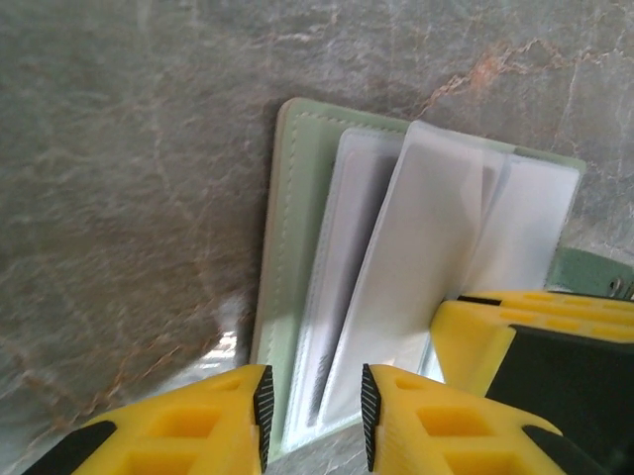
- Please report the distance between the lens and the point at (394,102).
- roughly 4.3 inches
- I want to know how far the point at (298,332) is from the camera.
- roughly 4.3 inches
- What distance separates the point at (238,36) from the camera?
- roughly 3.2 inches
